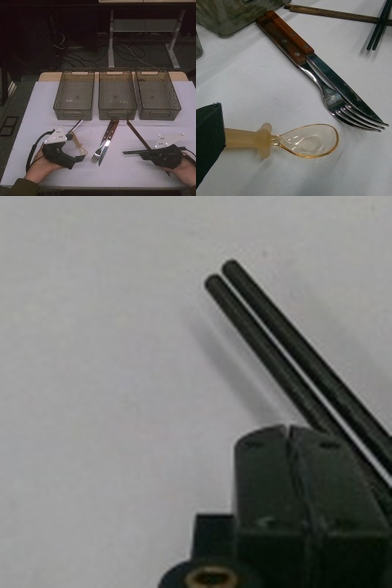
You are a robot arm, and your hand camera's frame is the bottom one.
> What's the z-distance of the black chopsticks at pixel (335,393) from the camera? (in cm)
13.9 centimeters.
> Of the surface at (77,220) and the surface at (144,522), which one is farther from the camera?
The surface at (77,220).
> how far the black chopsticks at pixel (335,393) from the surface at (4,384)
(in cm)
7.9 centimeters.
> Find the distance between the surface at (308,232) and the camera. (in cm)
17.1 centimeters.
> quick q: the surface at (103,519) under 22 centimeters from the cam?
Yes.
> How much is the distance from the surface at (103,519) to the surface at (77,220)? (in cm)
9.4 centimeters.
